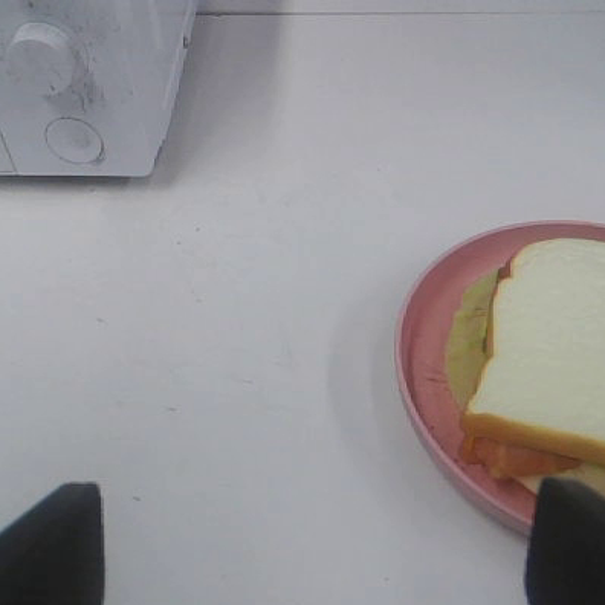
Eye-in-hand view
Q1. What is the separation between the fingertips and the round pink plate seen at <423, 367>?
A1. roughly 12.2in

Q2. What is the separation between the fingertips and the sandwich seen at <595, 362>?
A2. roughly 11.3in

